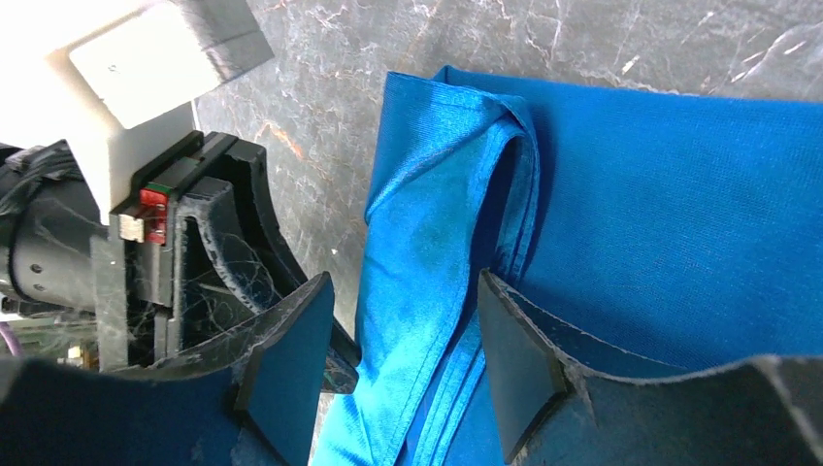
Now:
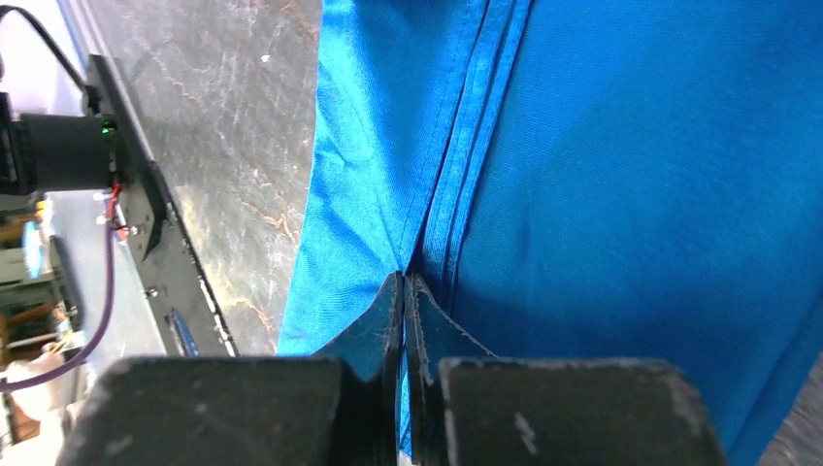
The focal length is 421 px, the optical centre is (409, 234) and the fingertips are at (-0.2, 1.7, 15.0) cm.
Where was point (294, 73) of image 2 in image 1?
[355, 273]
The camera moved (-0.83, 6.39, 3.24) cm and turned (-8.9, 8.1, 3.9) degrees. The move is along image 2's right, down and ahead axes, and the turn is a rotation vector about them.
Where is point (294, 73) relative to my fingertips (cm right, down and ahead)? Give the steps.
Match in image 1: (355, 273)
Lens distortion: small
Without the rotation = (355, 273) rotated by (8.9, -8.1, -3.9) degrees = (294, 213)
Shift in y = 213 - 73 = 140 px
Pixels from centre = 213 - 234 = -21 px
Depth = (focal length · move down - pixels from centre · move ahead) / shift = (421 · 6.39 - (-21) · 3.24) / 140 = (2690.19 - (-68.04)) / 140 = 2758.23 / 140 = 19.7 cm
Right of the camera = (x - centre x) · depth / focal length = (294 - 409) · 19.7 / 421 = -5.4 cm
Down from the camera = (y - centre y) · depth / focal length = (73 - 234) · 19.7 / 421 = -7.5 cm
From the fingertips = (right, down, depth) - fingertips = (-5.4, -7.5, 19.7) - (-0.2, 1.7, 15.0) = (-5.2, -9.2, 4.7) cm
Would closing now pinch that exact spot? no
